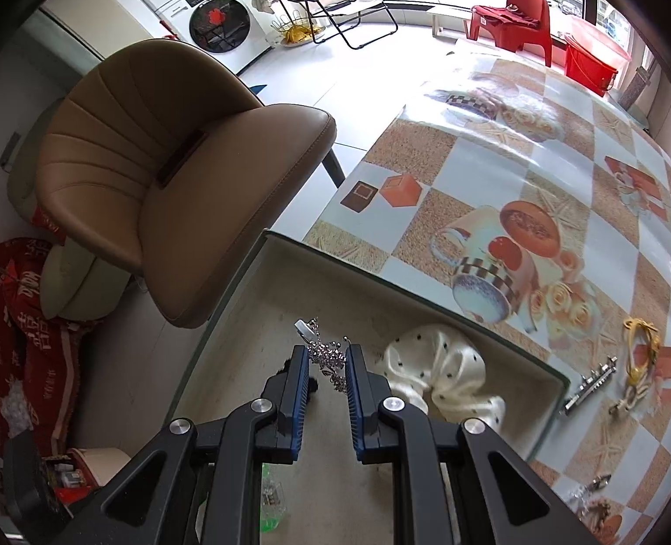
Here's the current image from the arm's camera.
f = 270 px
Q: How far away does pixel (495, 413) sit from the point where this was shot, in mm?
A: Approximately 106 millimetres.
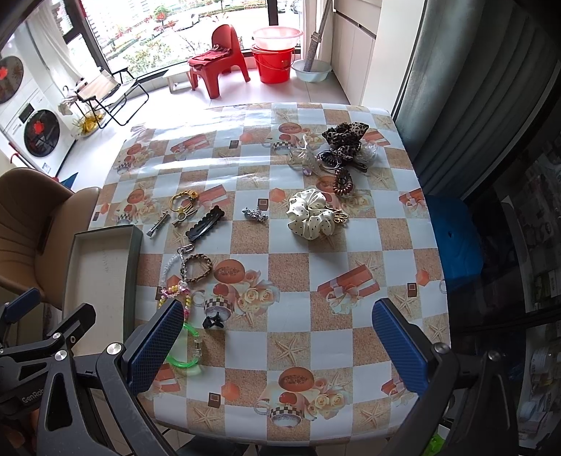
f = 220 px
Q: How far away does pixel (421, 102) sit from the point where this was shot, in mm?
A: Approximately 382 millimetres.
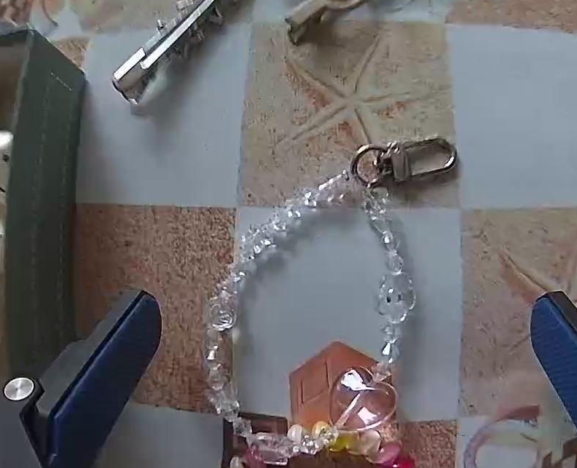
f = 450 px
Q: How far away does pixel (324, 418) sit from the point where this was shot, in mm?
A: Approximately 126 millimetres.
